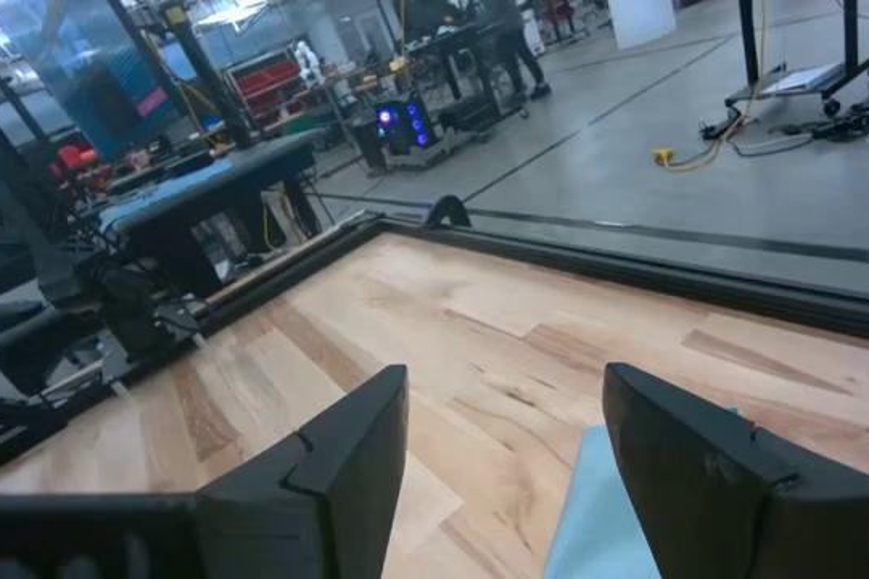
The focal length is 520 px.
Could you estimate how far the cloth at (599, 547) is from the camera? Answer in a sentence.

The camera is separated from the cloth at (599, 547) by 0.242m.

In the camera on the hand, the cloth at (599, 547) is how much up or down from the gripper center line? Answer in a sentence.

For the arm to point straight at the cloth at (599, 547), its up/down shift in the gripper's own frame is 0.142m down.

On which side, left or right, of the fingers is the cloth at (599, 547)? Answer in a sentence.

Aligning the TCP with the cloth at (599, 547) requires a shift to the right.

